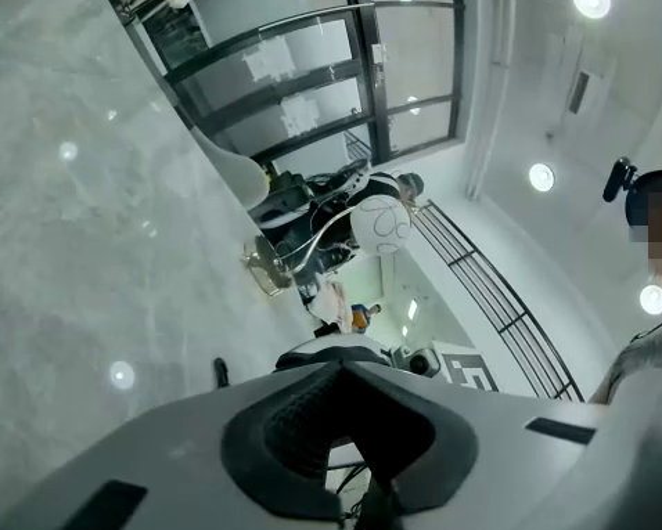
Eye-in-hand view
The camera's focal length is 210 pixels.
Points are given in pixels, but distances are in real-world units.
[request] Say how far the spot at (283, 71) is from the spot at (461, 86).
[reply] Approx. 3.25 m
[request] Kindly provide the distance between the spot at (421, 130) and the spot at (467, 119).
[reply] Approx. 0.98 m
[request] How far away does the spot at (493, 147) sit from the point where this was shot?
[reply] Approx. 3.27 m
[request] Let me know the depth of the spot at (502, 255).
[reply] Approx. 3.43 m
